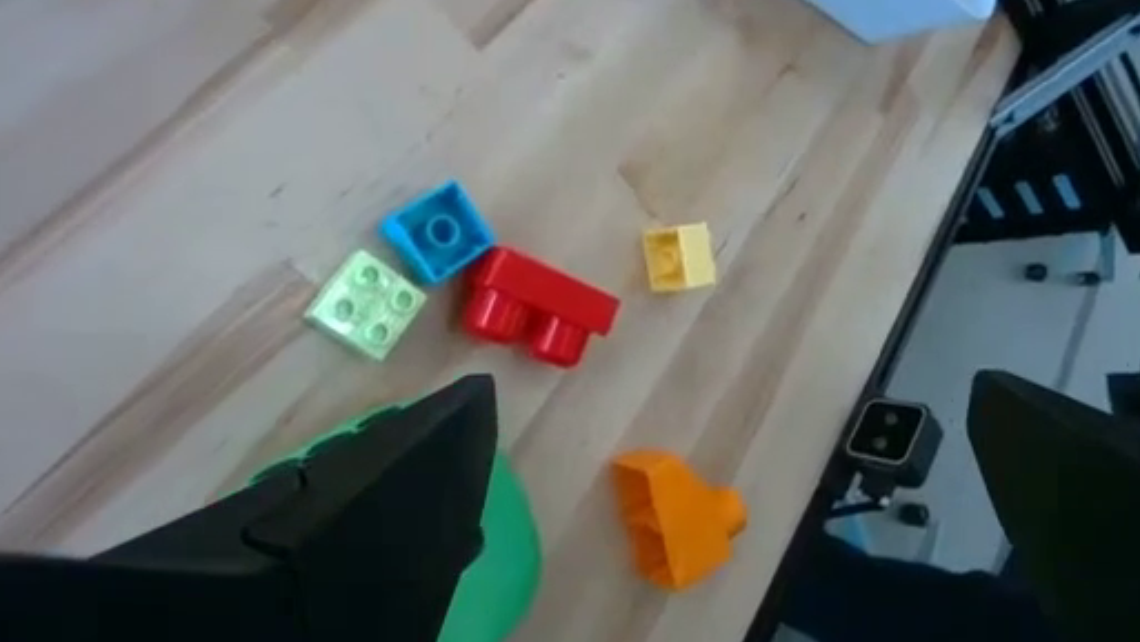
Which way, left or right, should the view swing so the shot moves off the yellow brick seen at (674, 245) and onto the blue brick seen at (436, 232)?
Left.
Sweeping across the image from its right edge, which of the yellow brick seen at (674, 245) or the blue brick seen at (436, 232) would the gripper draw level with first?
The yellow brick.
